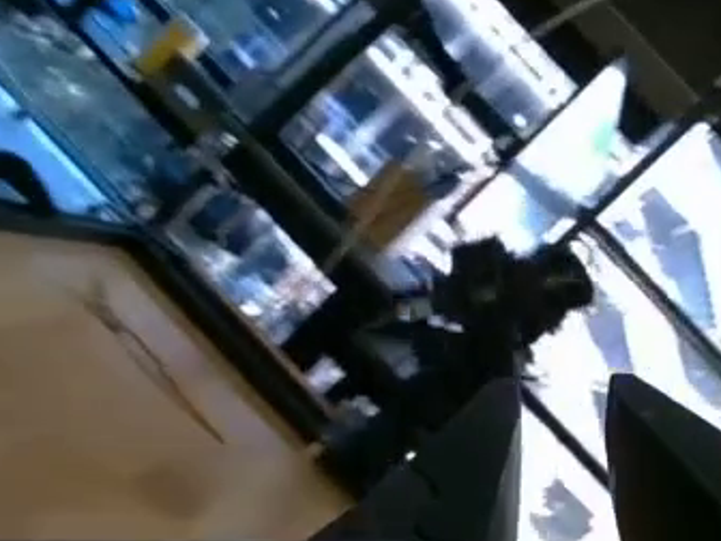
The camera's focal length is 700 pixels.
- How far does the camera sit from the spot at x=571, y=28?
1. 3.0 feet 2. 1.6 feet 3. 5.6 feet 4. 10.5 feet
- 4
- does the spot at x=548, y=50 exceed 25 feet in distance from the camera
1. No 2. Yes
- 1
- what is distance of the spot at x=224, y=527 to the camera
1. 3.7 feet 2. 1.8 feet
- 2
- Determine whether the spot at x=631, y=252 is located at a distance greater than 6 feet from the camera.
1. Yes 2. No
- 1
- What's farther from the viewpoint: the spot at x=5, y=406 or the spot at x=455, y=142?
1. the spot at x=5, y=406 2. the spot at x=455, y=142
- 2
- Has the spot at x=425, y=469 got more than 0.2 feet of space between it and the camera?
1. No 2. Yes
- 2
